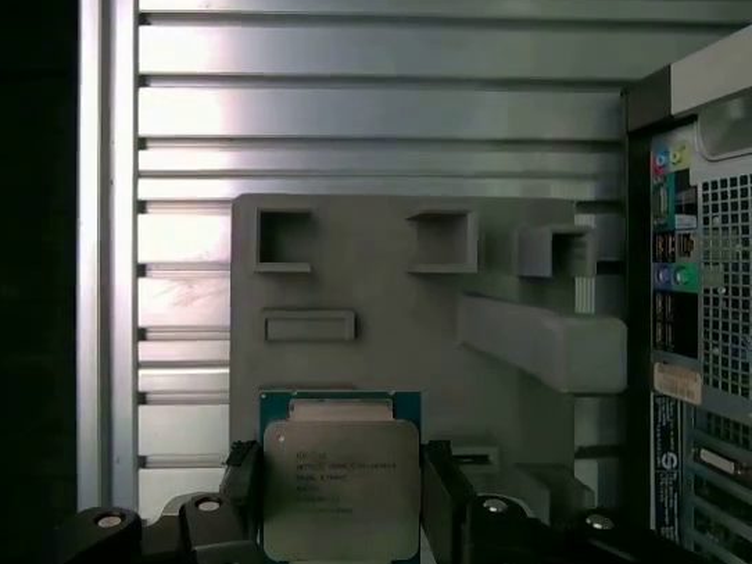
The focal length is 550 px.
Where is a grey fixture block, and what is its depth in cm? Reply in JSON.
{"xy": [575, 352], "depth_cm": 20.6}
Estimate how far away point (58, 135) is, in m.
1.160
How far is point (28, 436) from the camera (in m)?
1.161
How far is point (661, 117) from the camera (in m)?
0.310
